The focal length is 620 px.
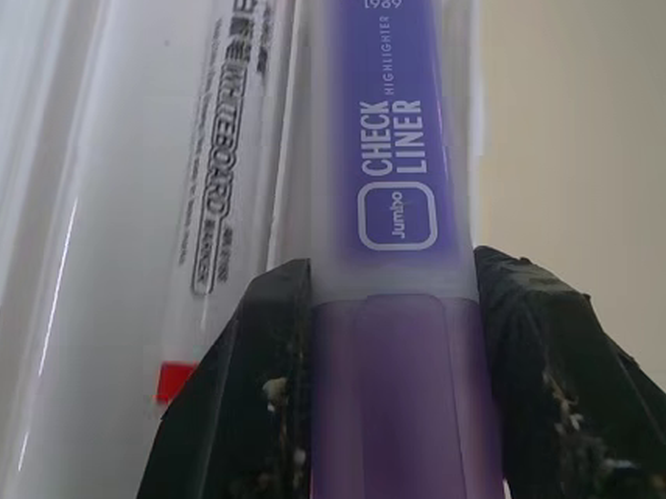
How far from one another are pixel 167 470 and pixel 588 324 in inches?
1.90

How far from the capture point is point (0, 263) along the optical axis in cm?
11.7

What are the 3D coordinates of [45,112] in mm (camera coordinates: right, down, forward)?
(-58, -28, 126)

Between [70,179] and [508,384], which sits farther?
[70,179]

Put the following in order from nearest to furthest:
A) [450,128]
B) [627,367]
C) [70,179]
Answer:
[627,367] → [450,128] → [70,179]

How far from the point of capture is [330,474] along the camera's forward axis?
3.11 inches

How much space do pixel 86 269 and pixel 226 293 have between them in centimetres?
3.1

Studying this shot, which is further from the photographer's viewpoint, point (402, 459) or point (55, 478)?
point (55, 478)

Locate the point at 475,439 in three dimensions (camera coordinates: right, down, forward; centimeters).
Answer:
(1.8, 2.4, 8.0)

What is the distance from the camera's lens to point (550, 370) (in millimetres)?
66

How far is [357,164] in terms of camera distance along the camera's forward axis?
0.093 meters

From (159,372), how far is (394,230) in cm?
4.8

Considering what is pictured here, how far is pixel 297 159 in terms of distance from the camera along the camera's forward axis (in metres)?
0.114

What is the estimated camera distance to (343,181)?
3.61 inches

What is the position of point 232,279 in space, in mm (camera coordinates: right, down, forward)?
(-18, 5, 112)

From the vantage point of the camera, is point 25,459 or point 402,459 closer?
point 402,459

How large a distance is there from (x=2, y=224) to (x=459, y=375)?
0.090 m

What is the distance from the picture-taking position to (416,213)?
0.092 meters

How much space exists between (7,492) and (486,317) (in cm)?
9.0

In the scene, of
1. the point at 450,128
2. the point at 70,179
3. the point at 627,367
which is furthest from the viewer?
the point at 70,179

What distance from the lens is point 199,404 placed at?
0.218 feet

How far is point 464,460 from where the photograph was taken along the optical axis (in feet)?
0.258

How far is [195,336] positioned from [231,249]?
17 millimetres
